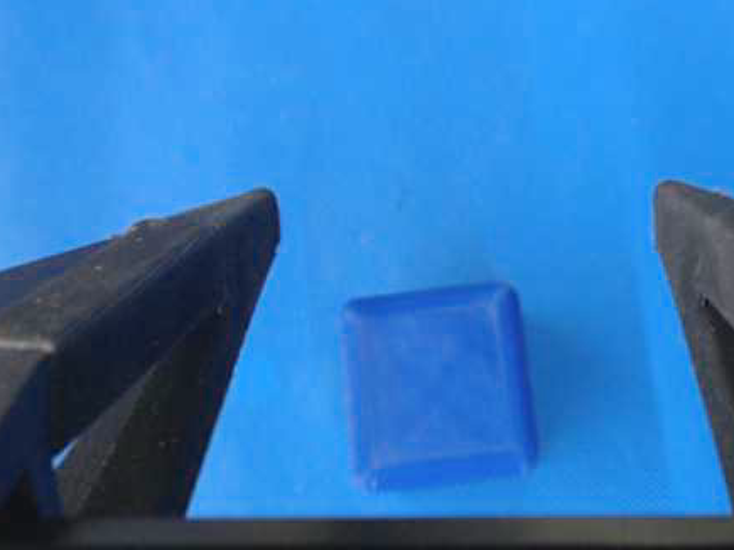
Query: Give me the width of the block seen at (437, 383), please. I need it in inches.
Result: About 1.5 in.
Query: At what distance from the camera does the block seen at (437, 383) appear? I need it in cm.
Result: About 22.2 cm from the camera.
